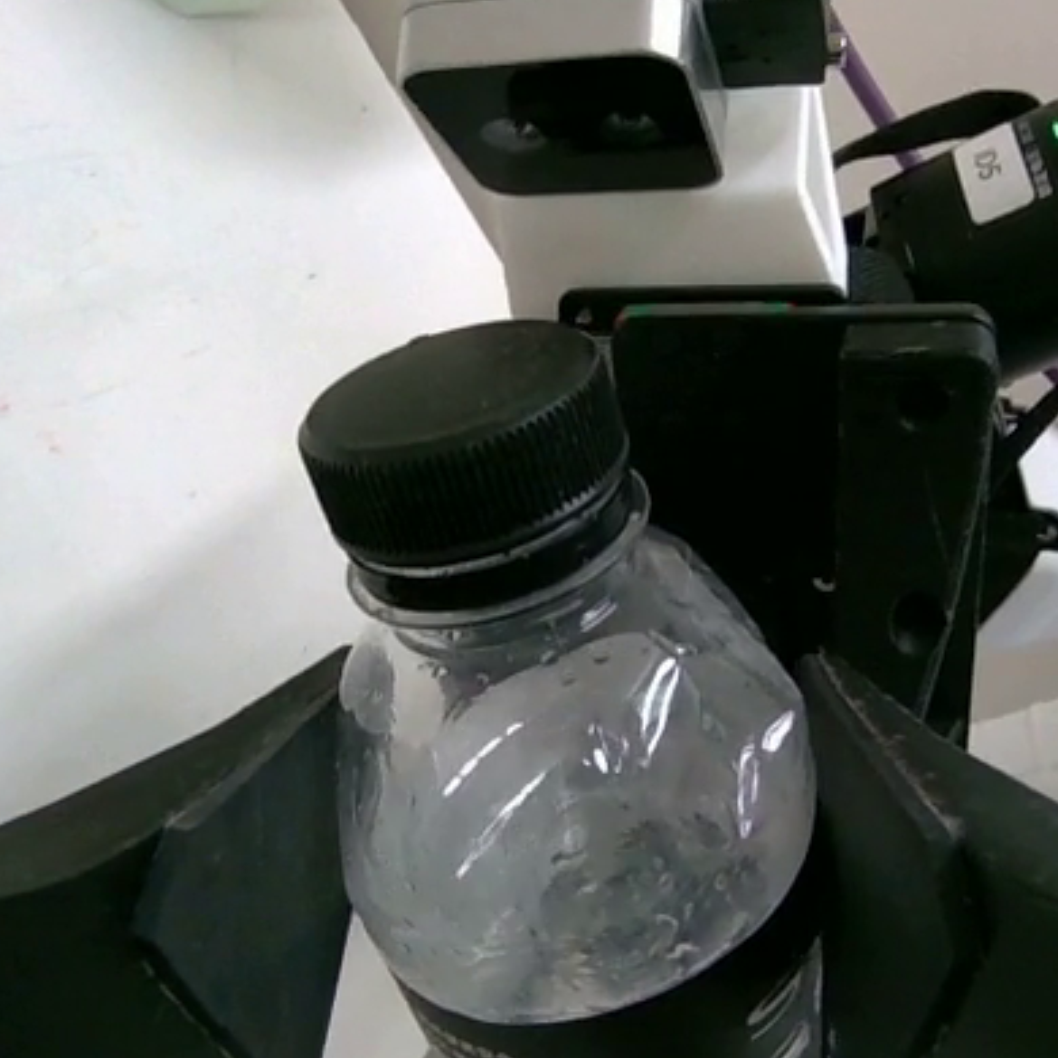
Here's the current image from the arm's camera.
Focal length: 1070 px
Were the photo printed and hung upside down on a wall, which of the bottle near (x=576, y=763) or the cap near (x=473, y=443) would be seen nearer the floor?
the cap
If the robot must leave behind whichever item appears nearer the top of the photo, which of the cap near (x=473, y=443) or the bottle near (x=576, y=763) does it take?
the bottle
